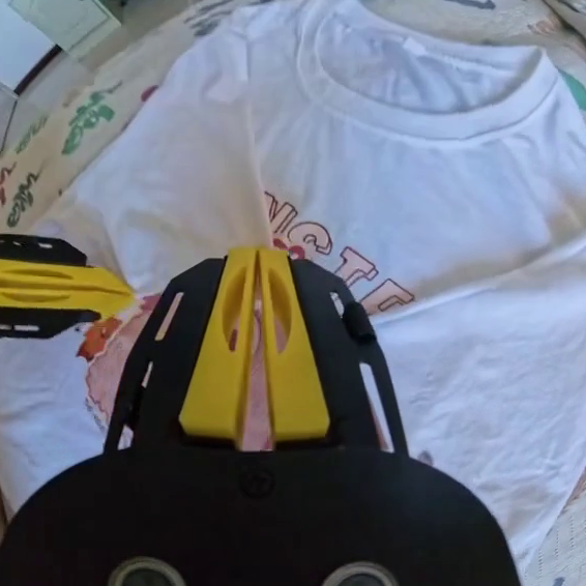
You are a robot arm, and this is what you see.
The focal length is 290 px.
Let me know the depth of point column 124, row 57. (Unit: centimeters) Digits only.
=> 25.3
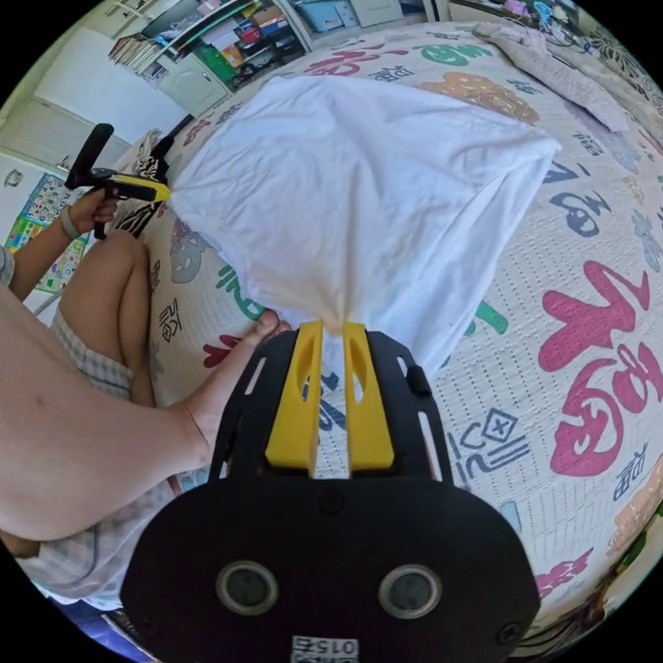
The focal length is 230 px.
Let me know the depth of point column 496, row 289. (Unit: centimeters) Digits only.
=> 14.4
